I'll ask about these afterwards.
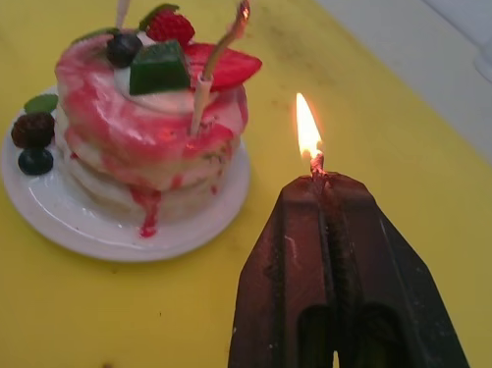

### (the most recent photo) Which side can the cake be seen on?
left

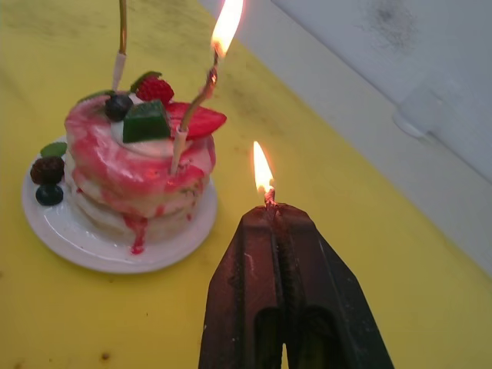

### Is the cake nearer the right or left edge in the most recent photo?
left

